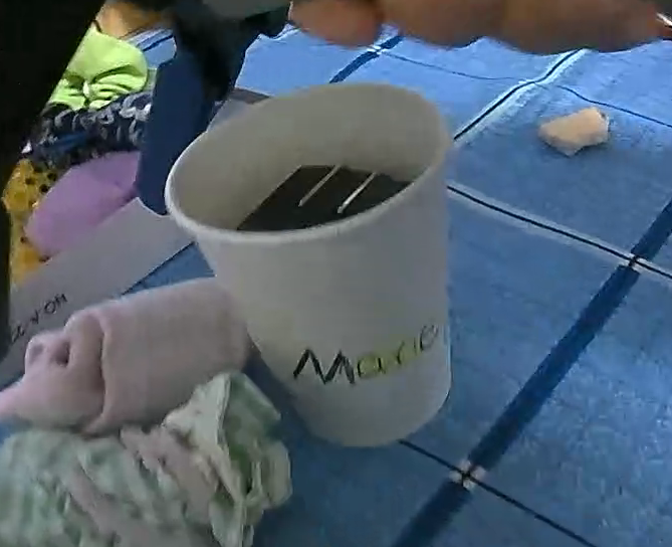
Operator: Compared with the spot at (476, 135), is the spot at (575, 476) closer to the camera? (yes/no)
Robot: Yes.
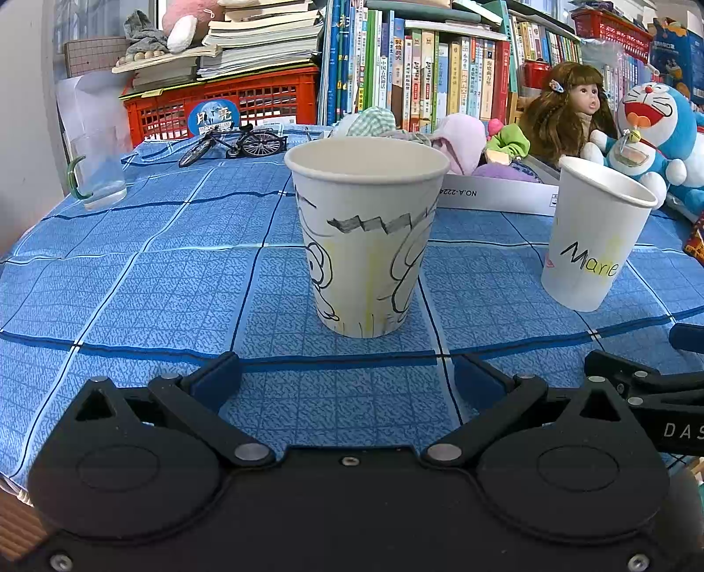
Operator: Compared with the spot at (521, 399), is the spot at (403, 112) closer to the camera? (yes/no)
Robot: No.
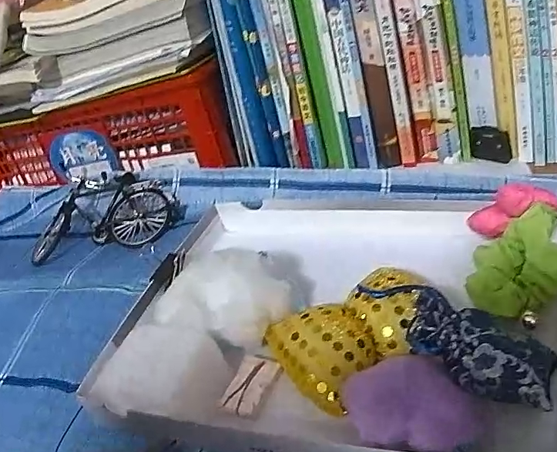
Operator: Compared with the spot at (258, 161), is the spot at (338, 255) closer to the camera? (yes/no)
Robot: Yes.
